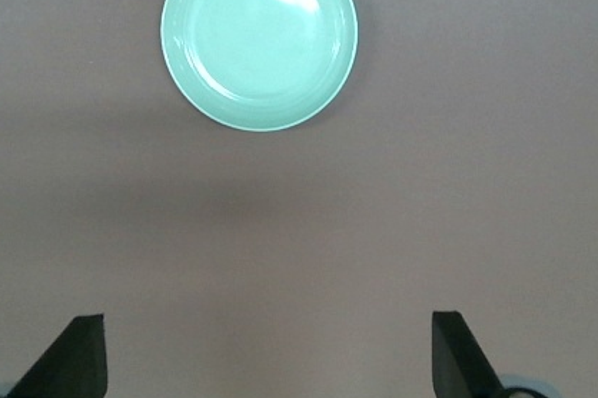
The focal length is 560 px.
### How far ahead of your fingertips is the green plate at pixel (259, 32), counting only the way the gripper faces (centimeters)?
42.8cm more.

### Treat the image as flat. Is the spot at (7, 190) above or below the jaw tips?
In the image, the spot at (7, 190) is above the jaw tips.

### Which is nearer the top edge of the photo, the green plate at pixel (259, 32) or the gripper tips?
The green plate at pixel (259, 32) is closer to the top edge than the gripper tips.

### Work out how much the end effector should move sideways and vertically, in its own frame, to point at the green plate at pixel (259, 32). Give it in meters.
Shift 0.032m to the left and 0.103m up.

